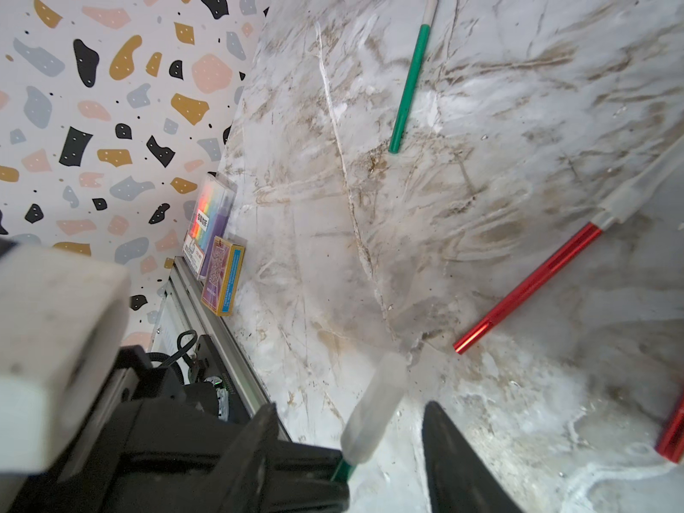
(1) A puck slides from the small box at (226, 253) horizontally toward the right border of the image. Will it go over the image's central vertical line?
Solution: yes
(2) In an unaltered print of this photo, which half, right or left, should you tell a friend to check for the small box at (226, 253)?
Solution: left
